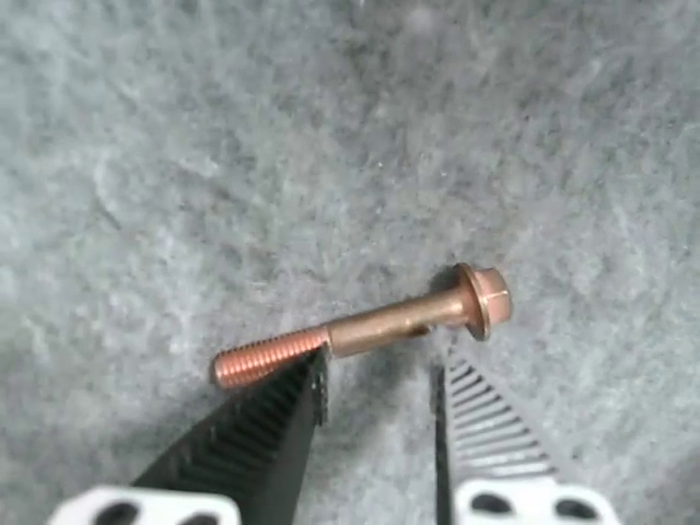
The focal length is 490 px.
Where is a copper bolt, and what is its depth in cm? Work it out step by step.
Pixel: (477, 303)
Endpoints: (245, 344), (509, 294)
Apparent size = √((509 - 245)² + (344 - 294)²) = 269 px
Physical size ≈ 6.5 cm
Distance = focal length · physical size / apparent size = 490 · 6.5 / 269 = 11.8 cm
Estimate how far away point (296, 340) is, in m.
0.12
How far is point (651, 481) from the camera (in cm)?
19.4
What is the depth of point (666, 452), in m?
0.19
